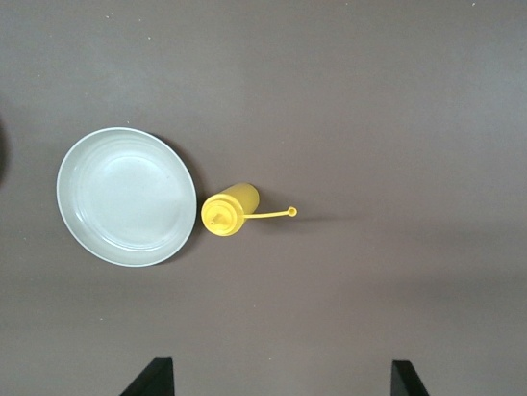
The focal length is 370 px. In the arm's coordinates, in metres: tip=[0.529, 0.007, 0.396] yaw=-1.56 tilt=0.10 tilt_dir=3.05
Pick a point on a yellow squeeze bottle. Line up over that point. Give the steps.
Yellow squeeze bottle: pixel (225, 212)
Spot straight below the gripper: (302, 216)
Error right in the picture ≈ -0.079 m
Error up in the picture ≈ 0.031 m
Picture right, in the arm's axes = (cos(yaw), sin(yaw)) = (cos(-1.56), sin(-1.56)) = (0.011, -1.000)
Picture up, in the arm's axes = (-sin(yaw), cos(yaw)) = (1.000, 0.011)
Move = error right * picture right + error up * picture up = -0.079 * (0.011, -1.000) + 0.031 * (1.000, 0.011) = (0.030, 0.079) m
Goal = tip + move = (0.529, 0.007) + (0.030, 0.079) = (0.559, 0.086) m
Distance to move = sqrt(0.030^2 + 0.079^2) = 0.085 m
Lined up before moving (within 0.02 m)? 0.085 >= 0.02, so no
